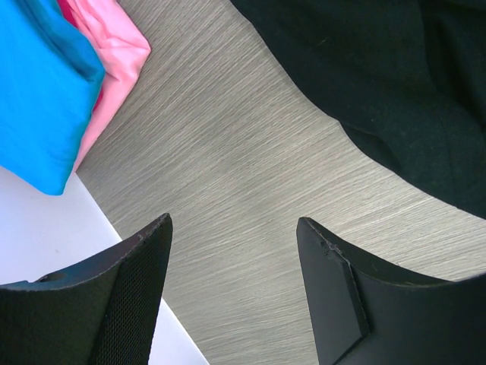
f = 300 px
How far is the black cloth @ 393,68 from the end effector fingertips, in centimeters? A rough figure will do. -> 18cm
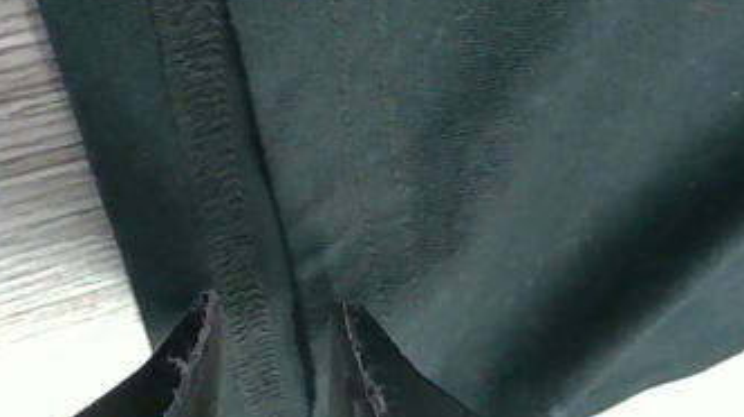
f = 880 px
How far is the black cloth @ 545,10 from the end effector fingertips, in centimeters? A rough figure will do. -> 6cm
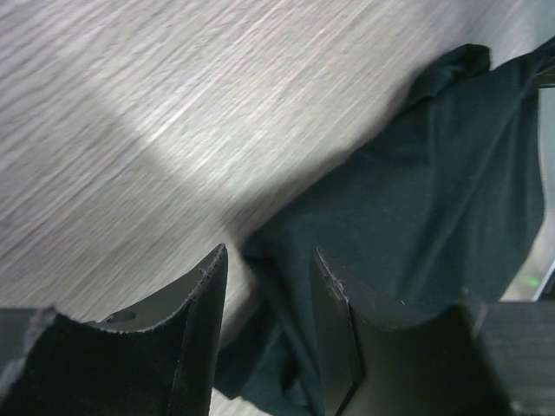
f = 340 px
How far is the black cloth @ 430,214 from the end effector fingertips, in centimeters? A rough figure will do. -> 14cm
